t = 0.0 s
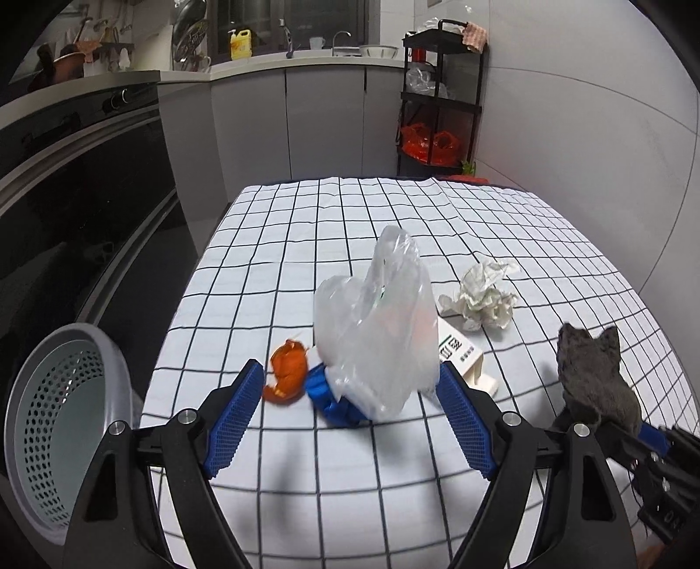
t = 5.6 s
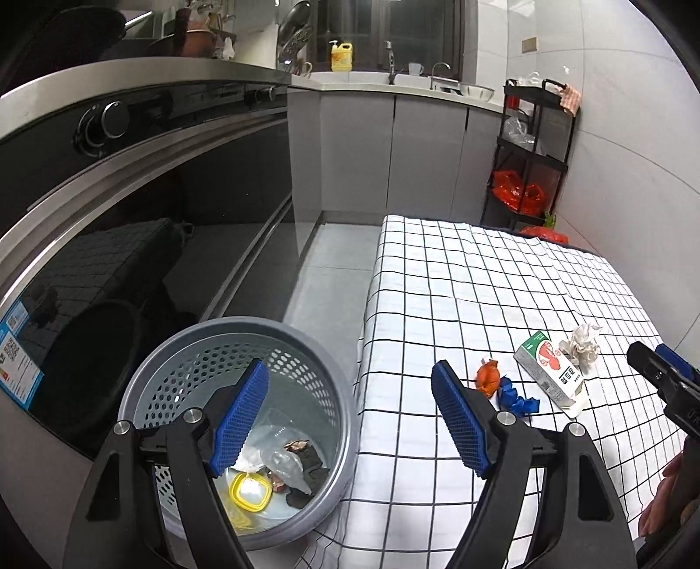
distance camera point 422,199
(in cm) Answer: About 132.0 cm
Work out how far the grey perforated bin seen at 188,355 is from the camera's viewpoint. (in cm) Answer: About 29.5 cm
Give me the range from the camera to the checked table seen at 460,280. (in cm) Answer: About 41.5 cm
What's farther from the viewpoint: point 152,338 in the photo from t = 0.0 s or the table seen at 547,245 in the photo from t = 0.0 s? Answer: Point 152,338 in the photo from t = 0.0 s
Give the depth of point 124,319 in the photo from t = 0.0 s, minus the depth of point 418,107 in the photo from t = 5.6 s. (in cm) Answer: -57.2 cm
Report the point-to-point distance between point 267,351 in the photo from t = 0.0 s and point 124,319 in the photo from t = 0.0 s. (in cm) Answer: About 48.3 cm
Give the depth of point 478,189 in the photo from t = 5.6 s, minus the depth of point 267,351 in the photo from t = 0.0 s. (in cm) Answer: 101.3 cm
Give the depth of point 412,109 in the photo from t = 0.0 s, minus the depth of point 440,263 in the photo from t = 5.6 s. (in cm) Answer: 57.4 cm
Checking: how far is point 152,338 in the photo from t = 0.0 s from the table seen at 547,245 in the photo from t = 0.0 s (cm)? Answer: About 87.9 cm
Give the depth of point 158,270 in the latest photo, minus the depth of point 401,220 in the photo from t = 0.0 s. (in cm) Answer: -8.8 cm
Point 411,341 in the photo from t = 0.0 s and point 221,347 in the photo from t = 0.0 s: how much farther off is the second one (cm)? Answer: About 11.7 cm
